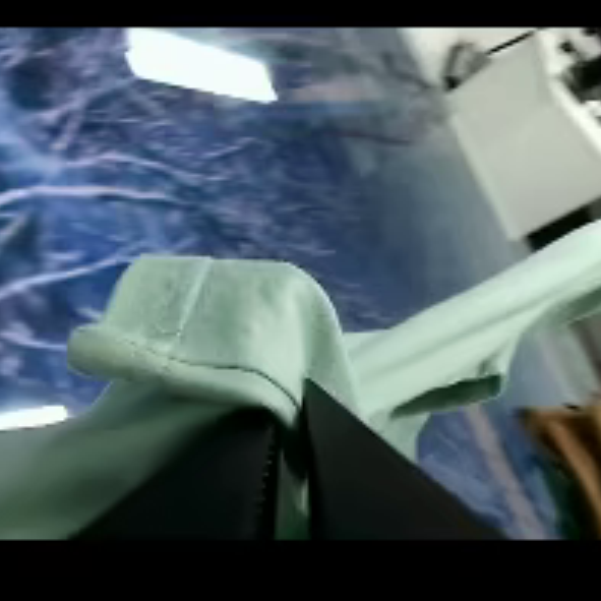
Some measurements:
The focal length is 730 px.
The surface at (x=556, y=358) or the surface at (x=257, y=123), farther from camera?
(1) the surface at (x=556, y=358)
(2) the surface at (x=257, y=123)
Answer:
(1) the surface at (x=556, y=358)
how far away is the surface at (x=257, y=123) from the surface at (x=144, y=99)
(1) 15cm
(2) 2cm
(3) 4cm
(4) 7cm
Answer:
(1) 15cm
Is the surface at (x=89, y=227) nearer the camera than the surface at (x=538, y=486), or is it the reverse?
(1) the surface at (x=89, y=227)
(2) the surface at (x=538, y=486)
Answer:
(1) the surface at (x=89, y=227)
